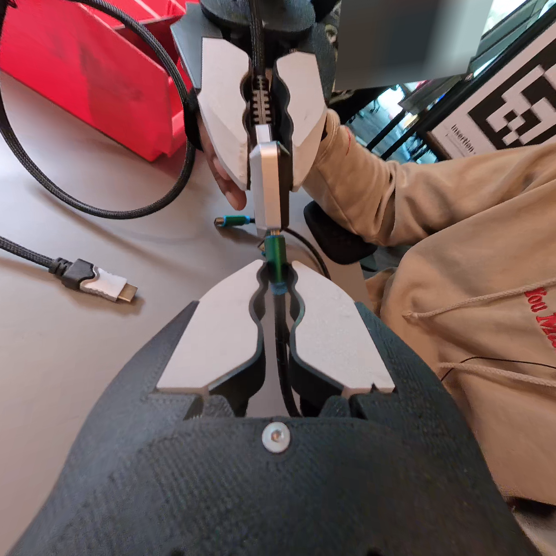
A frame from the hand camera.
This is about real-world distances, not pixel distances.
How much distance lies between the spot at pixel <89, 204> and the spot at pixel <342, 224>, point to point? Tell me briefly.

About 33.9 cm apart.

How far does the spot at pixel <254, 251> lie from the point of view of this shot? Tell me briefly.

The camera is 29.7 cm from the spot at pixel <254, 251>.

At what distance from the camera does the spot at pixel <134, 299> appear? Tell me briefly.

About 19.9 cm from the camera.

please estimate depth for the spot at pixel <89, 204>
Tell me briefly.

21.2 cm or so.

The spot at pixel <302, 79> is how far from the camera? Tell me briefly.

Its depth is about 13.9 cm.

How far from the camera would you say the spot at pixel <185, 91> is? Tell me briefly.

Somewhere near 16.7 cm.

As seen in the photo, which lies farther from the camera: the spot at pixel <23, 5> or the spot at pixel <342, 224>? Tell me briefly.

The spot at pixel <342, 224> sits farther back.

